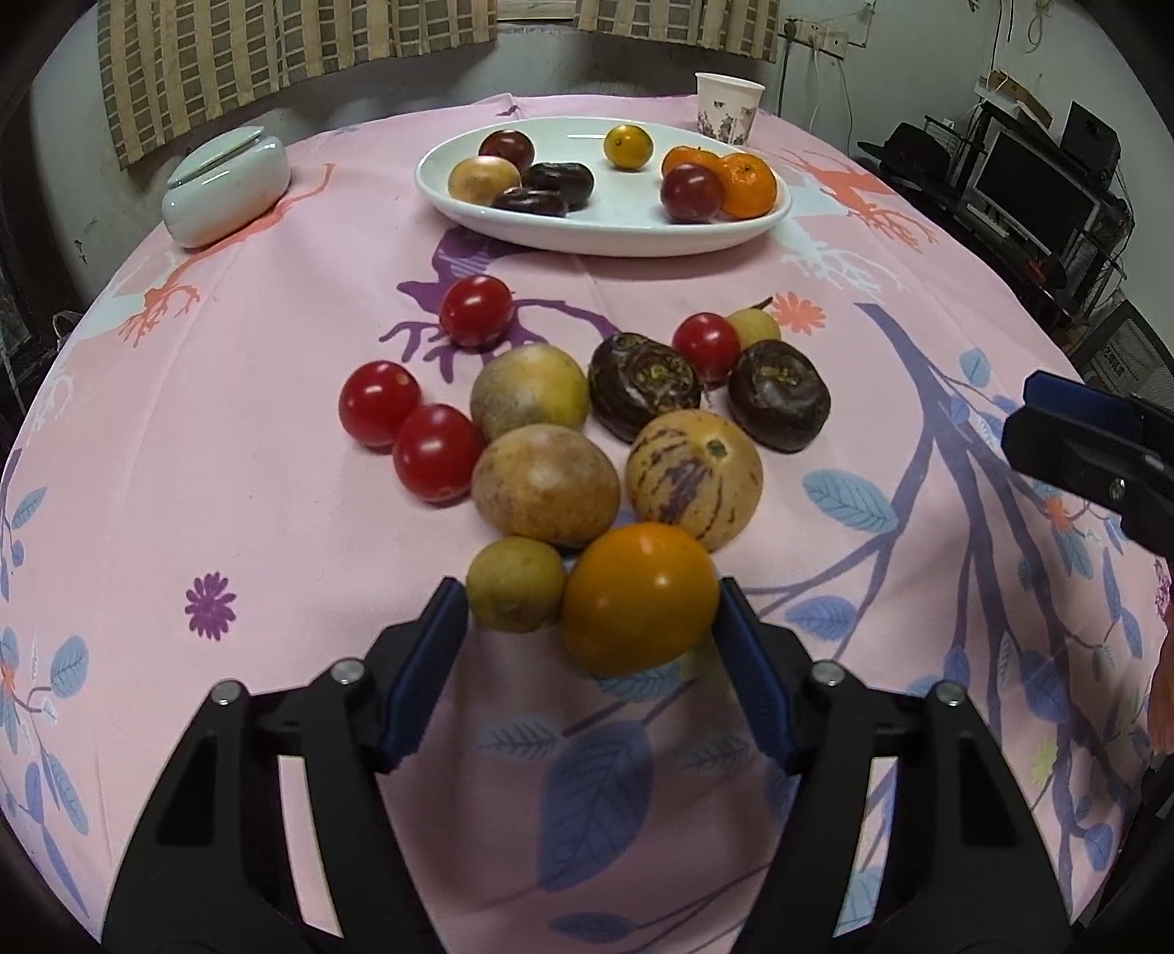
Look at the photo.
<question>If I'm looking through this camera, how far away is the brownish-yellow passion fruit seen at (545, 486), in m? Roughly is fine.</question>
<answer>Roughly 0.11 meters from the viewpoint.</answer>
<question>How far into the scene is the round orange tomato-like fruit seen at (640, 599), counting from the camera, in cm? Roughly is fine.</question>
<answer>Somewhere near 10 centimeters.</answer>
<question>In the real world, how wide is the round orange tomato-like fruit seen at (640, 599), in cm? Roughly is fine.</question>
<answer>4 centimeters</answer>
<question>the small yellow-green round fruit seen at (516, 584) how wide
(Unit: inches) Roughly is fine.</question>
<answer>My estimate is 1 inch.</answer>
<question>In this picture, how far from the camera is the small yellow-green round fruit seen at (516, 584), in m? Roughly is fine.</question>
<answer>Roughly 0.11 meters from the viewpoint.</answer>
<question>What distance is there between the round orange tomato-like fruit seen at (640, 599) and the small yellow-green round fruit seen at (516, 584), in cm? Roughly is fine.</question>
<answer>The distance is about 3 centimeters.</answer>
